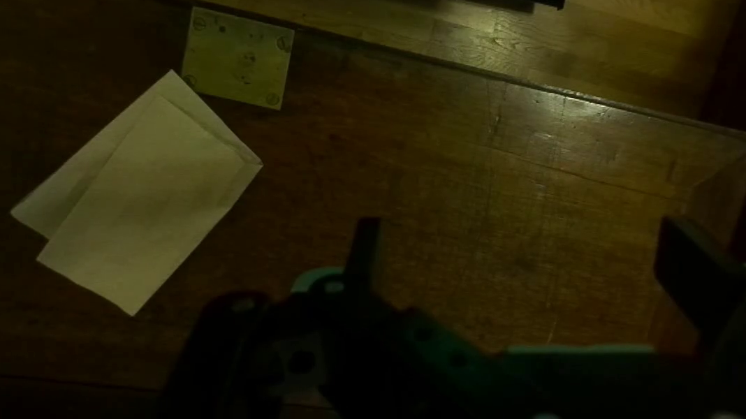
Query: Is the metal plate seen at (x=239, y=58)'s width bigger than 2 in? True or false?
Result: true
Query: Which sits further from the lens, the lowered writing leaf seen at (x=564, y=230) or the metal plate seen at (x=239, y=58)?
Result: I'd go with the lowered writing leaf.
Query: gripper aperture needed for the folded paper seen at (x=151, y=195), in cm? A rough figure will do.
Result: Roughly 12 cm.
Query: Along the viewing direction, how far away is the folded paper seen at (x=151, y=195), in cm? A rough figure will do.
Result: That's 42 cm.
